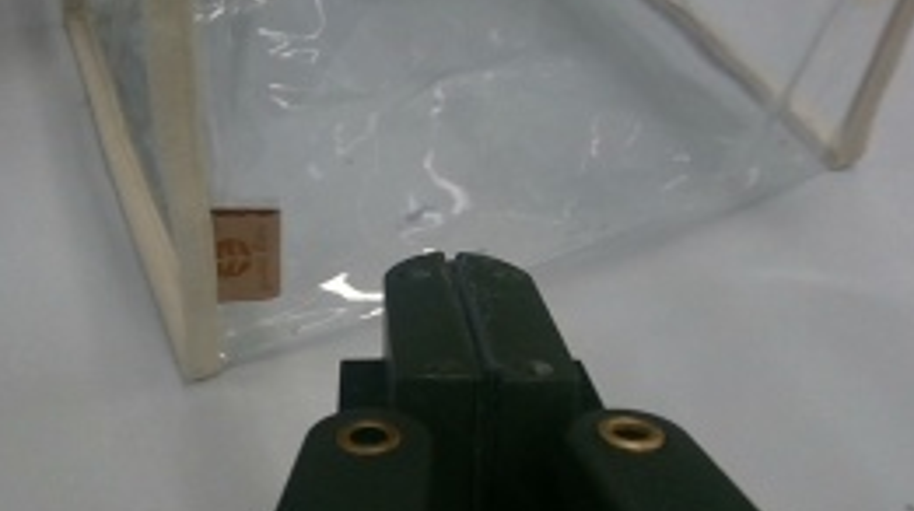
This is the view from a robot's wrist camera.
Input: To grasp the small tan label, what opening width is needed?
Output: Probably around 1.5 cm.
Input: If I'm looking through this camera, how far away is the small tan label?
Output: Estimated at 20.0 cm.
